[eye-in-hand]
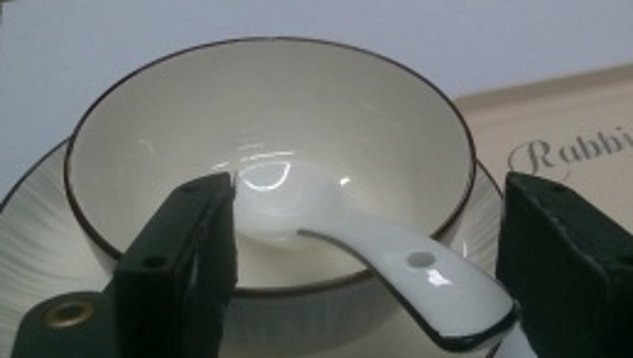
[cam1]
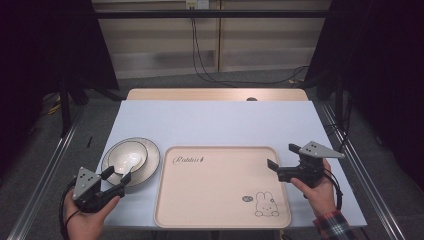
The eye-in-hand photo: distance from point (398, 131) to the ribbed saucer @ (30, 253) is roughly 132 mm
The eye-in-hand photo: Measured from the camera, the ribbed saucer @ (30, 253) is 180 mm away.
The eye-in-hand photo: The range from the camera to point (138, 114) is 177 mm.
